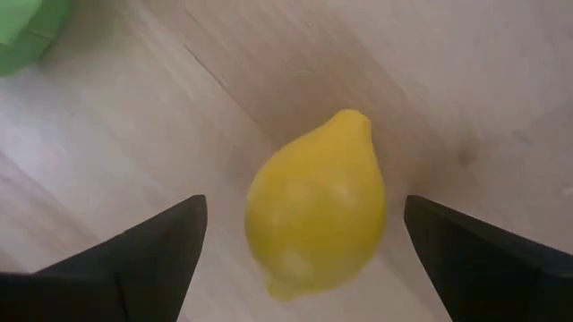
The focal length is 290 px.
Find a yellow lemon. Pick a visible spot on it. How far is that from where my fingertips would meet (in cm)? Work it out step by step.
Where the fingertips would meet: at (315, 210), depth: about 10.9 cm
Yellow lemon: at (315, 201), depth: about 8.1 cm
Forward = object depth - fingertip depth = 8.1 - 10.9 = -2.8 cm
Right of the fingertips: about -0.3 cm
Down from the fingertips: about -0.7 cm
Total distance = sqrt(forward^2 + right^2 + down^2) = sqrt((-2.8)^2 + (-0.3)^2 + (-0.7)^2) = 2.9 cm
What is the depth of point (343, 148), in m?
0.088
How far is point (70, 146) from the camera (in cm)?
12.3
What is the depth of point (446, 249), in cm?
8.2
